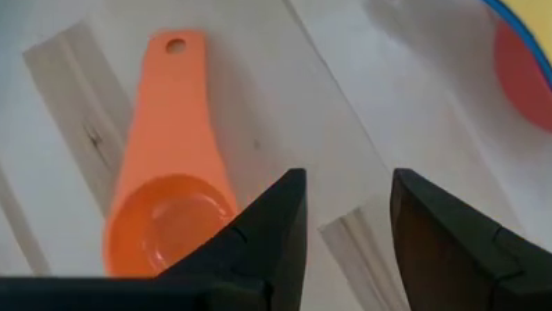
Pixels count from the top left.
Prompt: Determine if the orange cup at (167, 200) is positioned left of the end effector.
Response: yes

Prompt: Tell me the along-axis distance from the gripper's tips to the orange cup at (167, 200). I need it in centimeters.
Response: 7.7

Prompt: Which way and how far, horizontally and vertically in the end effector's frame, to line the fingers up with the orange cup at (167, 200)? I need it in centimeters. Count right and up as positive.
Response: (-7.5, -5.1)

